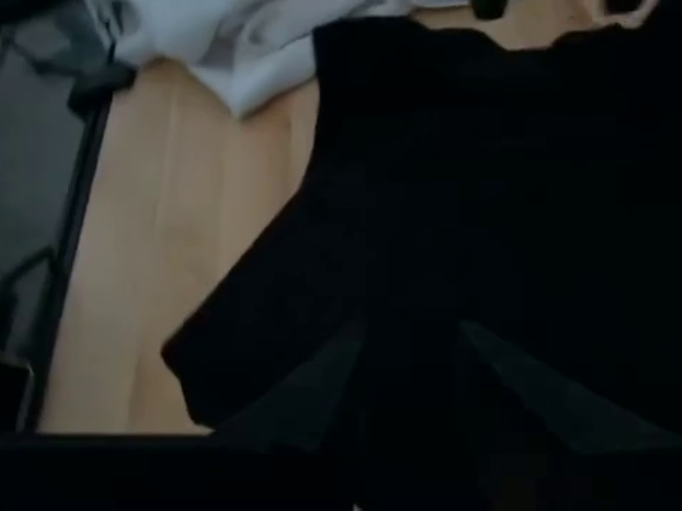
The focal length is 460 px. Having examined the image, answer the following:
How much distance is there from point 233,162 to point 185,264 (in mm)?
73

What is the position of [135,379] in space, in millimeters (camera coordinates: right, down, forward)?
(-106, 64, 242)

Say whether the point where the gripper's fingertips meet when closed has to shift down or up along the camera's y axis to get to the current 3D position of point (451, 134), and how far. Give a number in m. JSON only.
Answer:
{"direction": "up", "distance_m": 0.082}

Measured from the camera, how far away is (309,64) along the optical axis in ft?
0.99

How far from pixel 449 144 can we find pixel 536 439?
0.19 m

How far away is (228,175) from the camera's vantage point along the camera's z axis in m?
0.29

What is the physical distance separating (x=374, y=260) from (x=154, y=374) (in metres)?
0.13

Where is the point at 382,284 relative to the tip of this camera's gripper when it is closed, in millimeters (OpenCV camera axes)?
(3, -6, 99)

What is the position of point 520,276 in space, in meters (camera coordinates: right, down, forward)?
(0.077, 0.009, 0.193)

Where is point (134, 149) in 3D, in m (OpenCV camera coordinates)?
(-0.147, -0.076, 0.336)

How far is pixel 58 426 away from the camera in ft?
0.80

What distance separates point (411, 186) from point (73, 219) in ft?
0.77

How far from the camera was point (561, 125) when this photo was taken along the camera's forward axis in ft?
0.72

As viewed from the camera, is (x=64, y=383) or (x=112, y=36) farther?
(x=112, y=36)

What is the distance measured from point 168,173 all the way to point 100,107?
123 millimetres

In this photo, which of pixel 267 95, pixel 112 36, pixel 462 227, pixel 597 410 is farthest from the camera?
pixel 112 36

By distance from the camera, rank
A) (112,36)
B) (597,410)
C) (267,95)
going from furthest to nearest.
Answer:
(112,36) > (267,95) > (597,410)

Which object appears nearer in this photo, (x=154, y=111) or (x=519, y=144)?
(x=519, y=144)

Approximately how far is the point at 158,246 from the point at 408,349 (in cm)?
17.2

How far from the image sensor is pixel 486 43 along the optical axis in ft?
0.82

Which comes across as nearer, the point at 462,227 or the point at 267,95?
the point at 462,227

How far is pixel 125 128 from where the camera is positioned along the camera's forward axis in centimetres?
35.2

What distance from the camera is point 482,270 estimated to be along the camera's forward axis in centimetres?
19.9

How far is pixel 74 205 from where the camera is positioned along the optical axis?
0.33 meters

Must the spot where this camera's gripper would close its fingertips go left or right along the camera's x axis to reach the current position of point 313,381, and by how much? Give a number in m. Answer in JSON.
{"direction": "left", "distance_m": 0.020}

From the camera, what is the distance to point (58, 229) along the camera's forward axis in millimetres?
321

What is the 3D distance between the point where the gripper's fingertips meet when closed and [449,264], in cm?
10.3
